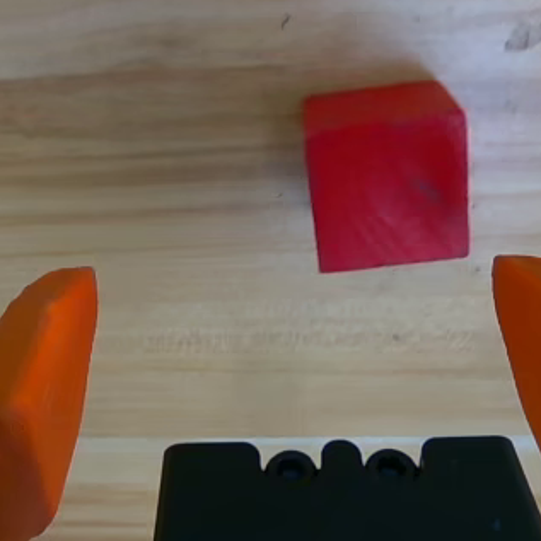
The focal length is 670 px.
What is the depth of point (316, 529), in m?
0.07
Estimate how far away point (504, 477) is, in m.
0.07
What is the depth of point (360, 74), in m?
0.20
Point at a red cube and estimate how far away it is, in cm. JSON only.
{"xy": [386, 149], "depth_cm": 16.6}
